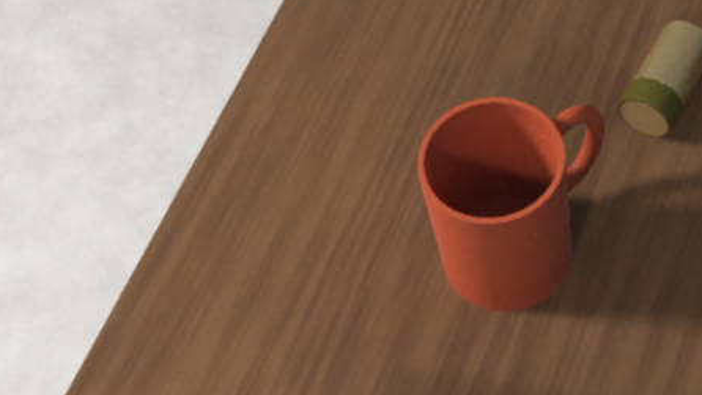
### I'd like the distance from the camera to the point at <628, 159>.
The estimated depth of the point at <628, 159> from the camera is 71.3 centimeters.

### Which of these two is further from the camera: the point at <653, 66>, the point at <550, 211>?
In terms of distance to the camera, between the point at <653, 66> and the point at <550, 211> the larger belongs to the point at <653, 66>.

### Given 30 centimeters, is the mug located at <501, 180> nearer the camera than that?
no

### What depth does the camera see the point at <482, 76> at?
The point at <482, 76> lies at roughly 76.1 centimeters from the camera.

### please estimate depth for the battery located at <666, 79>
Seen from the camera, the battery located at <666, 79> lies at a depth of 69.8 centimeters.

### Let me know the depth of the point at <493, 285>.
The camera depth at the point at <493, 285> is 65.4 centimeters.

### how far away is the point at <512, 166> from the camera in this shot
The z-distance from the camera to the point at <512, 166> is 68.1 centimeters.

